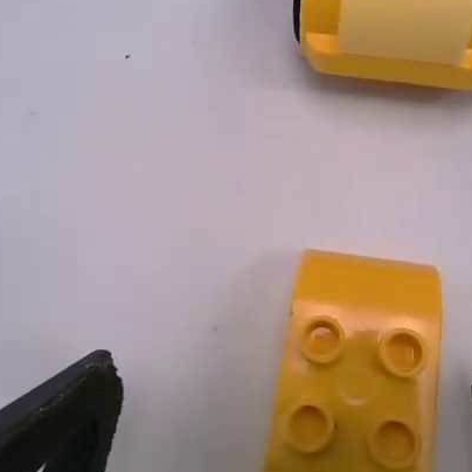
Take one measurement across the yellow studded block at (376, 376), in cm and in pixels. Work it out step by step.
Actual size ~ 3.1 cm
Edges: (279, 369), (435, 381)
Size in pixels = sqrt((435 - 279)**2 + (381 - 369)**2) = 156 px
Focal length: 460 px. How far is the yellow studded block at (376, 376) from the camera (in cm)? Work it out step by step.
Distance = focal length * actual size / size in pixels = 460 * 3.1 / 156 = 9.1 cm
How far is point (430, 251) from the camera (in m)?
0.121
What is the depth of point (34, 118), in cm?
14.7
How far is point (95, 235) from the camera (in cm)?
13.1
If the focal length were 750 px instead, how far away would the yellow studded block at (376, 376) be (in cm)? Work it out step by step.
Distance = focal length * actual size / size in pixels = 750 * 3.1 / 156 = 14.9 cm
